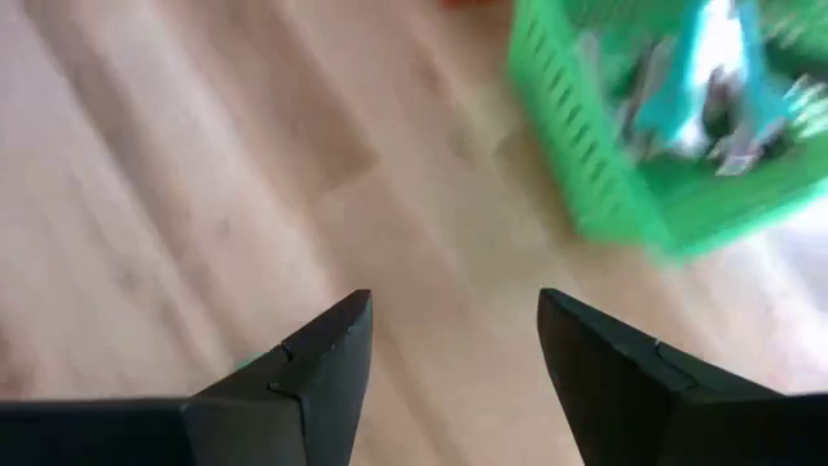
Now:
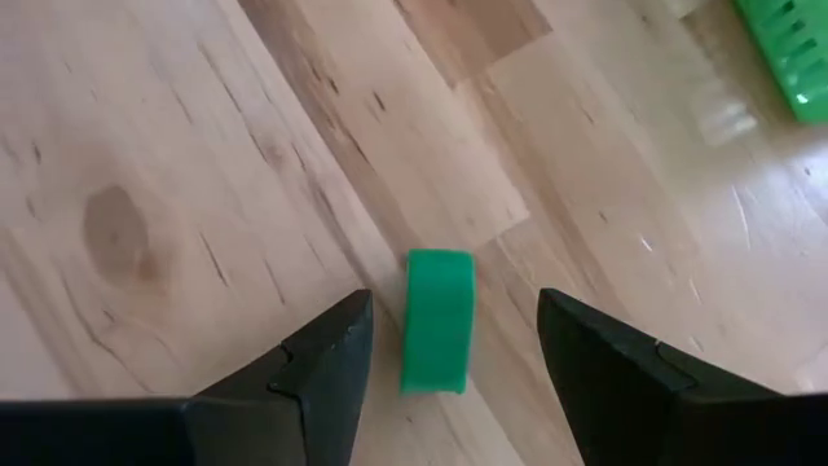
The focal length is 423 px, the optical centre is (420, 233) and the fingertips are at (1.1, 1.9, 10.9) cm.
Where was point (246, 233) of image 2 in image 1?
[101, 352]
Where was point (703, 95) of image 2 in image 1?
[507, 213]
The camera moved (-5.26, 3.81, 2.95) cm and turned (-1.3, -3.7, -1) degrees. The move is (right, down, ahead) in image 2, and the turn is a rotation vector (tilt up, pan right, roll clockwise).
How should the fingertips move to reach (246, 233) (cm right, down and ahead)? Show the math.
Same point in image 1: (101, 352)
Lens distortion: small
Without the rotation = (101, 352) rotated by (1.3, 3.7, 1) degrees = (142, 332)
Disparity in x = 142 - 246 = -104 px
Pixels from centre = 142 - 420 = -278 px
Depth = (focal length * move right - pixels from centre * move ahead) / disparity = (423 * (-5.26) - (-278) * 2.95) / (-104) = (-2224.98 - (-820.1)) / (-104) = -1404.88 / (-104) = 13.5 cm
Right of the camera = (x - centre x) * depth / focal length = (246 - 420) * 13.5 / 423 = -5.6 cm
Down from the camera = (y - centre y) * depth / focal length = (233 - 233) * 13.5 / 423 = 0.0 cm
From the fingertips = (right, down, depth) - fingertips = (-5.6, 0.0, 13.5) - (1.1, 1.9, 10.9) = (-6.7, -1.9, 2.6) cm
Would the fingertips close on that exact spot? no
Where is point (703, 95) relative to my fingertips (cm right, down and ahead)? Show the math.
Same point in image 1: (507, 213)
Lens distortion: small
Without the rotation = (507, 213) rotated by (1.3, 3.7, 1) degrees = (536, 205)
Disparity in x = 536 - 703 = -167 px
Pixels from centre = 536 - 420 = 116 px
Depth = (focal length * move right - pixels from centre * move ahead) / disparity = (423 * (-5.26) - 116 * 2.95) / (-167) = (-2224.98 - 342.2) / (-167) = -2567.18 / (-167) = 15.4 cm
Right of the camera ~ 10.5 cm
Down from the camera ~ -5.1 cm
From the fingertips = (right, down, depth) - fingertips = (10.5, -5.1, 15.4) - (1.1, 1.9, 10.9) = (9.4, -7.0, 4.5) cm
Would the fingertips close on that exact spot? no
